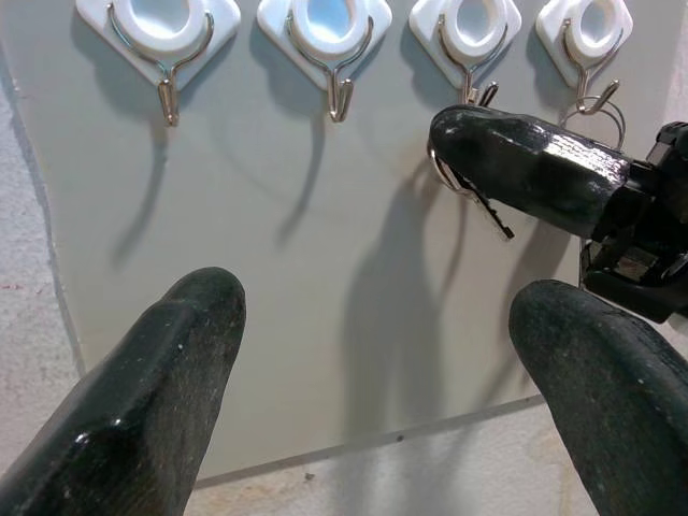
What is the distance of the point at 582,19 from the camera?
0.193 meters

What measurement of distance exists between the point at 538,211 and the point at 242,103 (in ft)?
0.377

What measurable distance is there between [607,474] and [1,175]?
0.191 m

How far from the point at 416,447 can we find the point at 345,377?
0.068 m

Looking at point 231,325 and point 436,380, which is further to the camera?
point 436,380

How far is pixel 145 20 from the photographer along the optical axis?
0.144 m

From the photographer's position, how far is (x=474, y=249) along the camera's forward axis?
0.216 metres

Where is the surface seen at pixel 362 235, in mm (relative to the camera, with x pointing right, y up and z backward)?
(7, 9, -197)

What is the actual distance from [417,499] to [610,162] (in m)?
0.213

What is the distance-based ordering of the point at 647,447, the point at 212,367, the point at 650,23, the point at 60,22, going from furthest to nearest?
1. the point at 650,23
2. the point at 60,22
3. the point at 212,367
4. the point at 647,447

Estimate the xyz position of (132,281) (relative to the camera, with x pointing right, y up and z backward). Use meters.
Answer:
(-0.085, -0.010, -0.173)

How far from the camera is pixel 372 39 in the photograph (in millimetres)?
172

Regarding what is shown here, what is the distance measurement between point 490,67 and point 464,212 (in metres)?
0.065

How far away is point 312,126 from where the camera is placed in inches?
6.97

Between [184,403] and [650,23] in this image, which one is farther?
[650,23]

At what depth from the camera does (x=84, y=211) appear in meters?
0.161

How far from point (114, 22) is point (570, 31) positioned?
0.184m

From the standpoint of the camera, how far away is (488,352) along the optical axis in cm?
23.7

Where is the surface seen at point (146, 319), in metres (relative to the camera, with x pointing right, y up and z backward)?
(-0.033, -0.011, -0.072)

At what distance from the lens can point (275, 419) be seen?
210 millimetres

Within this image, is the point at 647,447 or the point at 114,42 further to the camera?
the point at 114,42

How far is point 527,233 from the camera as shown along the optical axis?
22.3 cm

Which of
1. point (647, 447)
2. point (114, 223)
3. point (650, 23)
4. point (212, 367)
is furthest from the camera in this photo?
point (650, 23)
